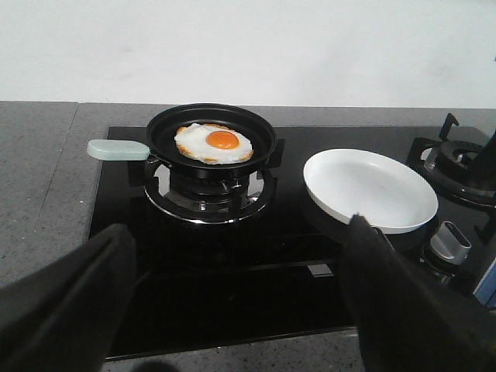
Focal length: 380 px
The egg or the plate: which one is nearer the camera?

the egg

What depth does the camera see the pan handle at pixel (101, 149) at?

about 36.8 centimeters

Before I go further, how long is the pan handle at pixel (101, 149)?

about 6.3 centimeters

